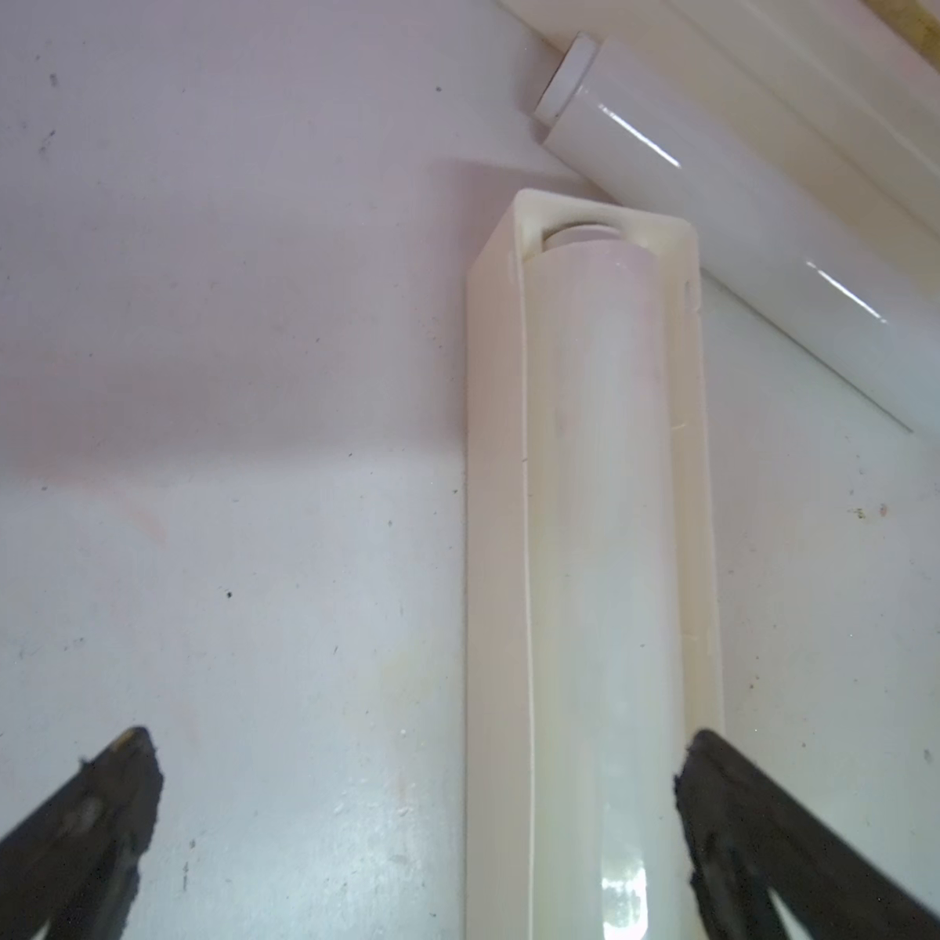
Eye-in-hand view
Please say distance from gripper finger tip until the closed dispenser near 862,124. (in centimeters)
37.0
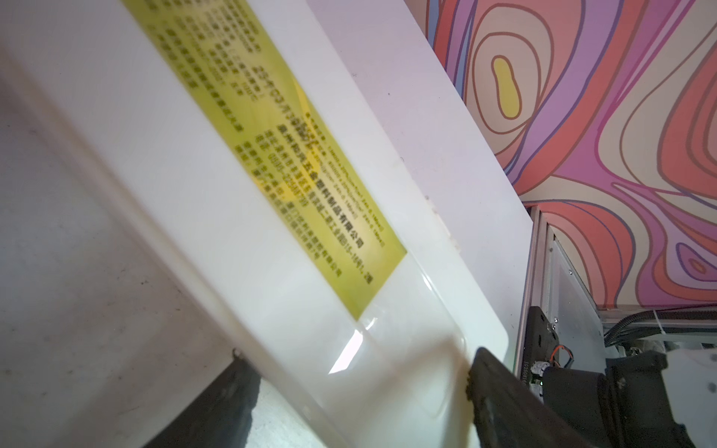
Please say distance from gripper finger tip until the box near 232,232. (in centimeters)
6.6
